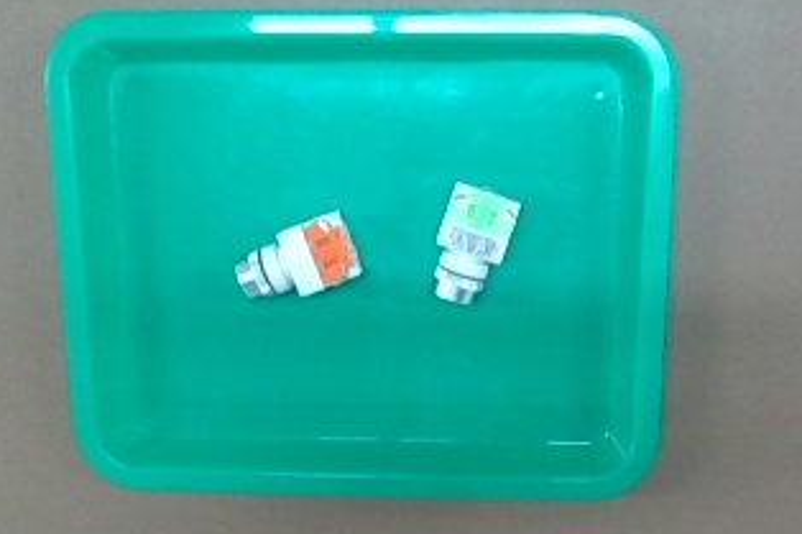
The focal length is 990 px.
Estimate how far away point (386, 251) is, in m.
0.563
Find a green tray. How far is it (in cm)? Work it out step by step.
Location: (208, 131)
Opposite edges: (61, 252), (669, 256)
Span in pixels = √((669 - 61)² + (256 - 252)²) = 608 px
True span ≈ 33.0 cm
Depth = focal length · true span / span in pixels = 990 · 33.0 / 608 = 53.7 cm
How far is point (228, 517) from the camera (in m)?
0.602
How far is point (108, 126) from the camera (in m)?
0.551
